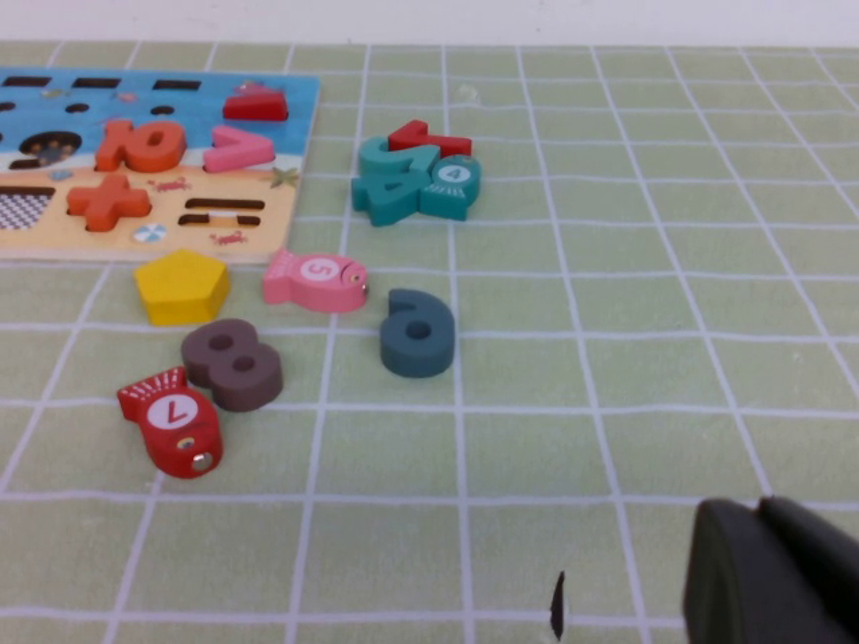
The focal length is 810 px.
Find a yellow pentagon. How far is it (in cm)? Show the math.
Pixel: (181, 285)
Opposite edges: (141, 301), (228, 276)
Apparent size = √((228 − 141)² + (301 − 276)²) = 91 px
Actual size ≈ 4.2 cm
Depth = focal length × actual size / apparent size = 810 × 4.2 / 91 = 37.4 cm
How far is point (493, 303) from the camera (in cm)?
40.9
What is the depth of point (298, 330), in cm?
38.6
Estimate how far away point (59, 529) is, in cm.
30.0
